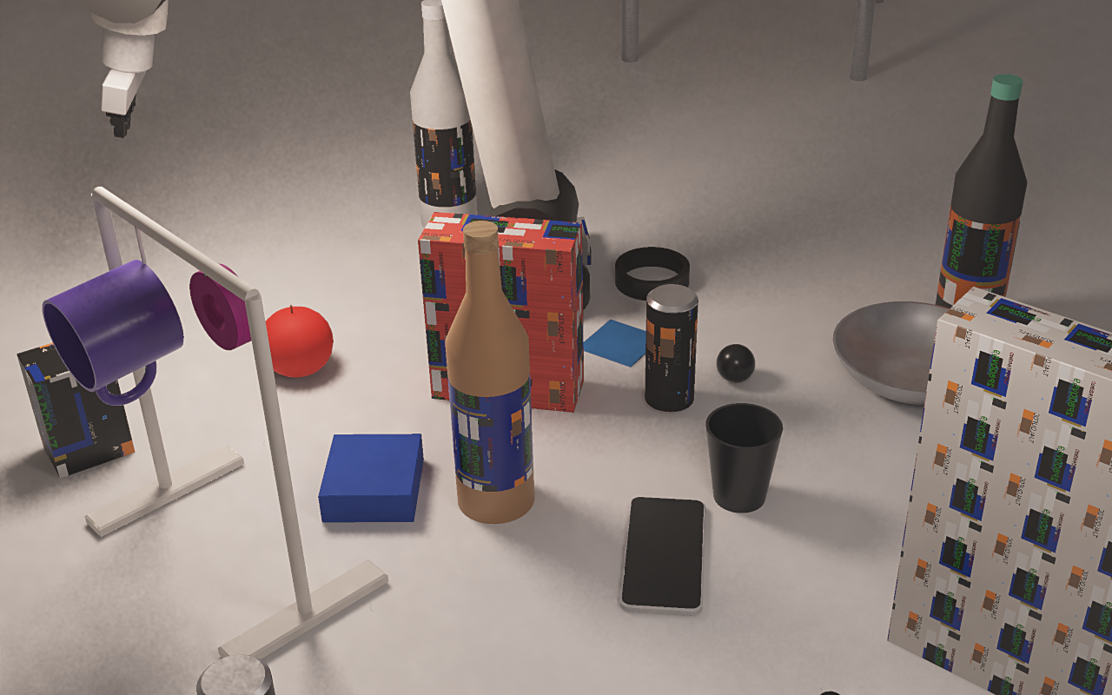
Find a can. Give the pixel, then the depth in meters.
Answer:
(671, 347), 1.401 meters

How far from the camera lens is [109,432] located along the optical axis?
4.550ft

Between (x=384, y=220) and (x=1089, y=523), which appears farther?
(x=384, y=220)

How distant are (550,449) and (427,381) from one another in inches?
7.33

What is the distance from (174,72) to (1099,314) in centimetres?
151.9

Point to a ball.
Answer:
[735, 363]

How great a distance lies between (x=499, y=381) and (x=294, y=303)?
52.1cm

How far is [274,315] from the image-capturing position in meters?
1.500

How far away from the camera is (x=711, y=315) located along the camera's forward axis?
161.4 centimetres

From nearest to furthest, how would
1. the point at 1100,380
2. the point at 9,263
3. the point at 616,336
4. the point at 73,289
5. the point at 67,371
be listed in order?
the point at 1100,380 → the point at 73,289 → the point at 67,371 → the point at 616,336 → the point at 9,263

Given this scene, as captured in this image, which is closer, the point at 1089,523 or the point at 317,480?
the point at 1089,523

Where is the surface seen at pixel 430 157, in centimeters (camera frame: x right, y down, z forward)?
(-16.0, -24.3, 173.9)

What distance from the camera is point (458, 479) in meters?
1.306

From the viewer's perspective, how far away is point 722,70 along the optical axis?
2.248m

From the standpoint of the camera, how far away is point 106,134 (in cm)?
208.8

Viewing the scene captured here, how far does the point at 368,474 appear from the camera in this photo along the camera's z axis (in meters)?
1.322

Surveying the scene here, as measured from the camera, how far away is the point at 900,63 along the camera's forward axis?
7.406ft

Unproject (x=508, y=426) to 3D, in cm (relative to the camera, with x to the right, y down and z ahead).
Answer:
(-4.3, 7.3, 125.0)

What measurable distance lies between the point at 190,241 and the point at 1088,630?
1.222 meters
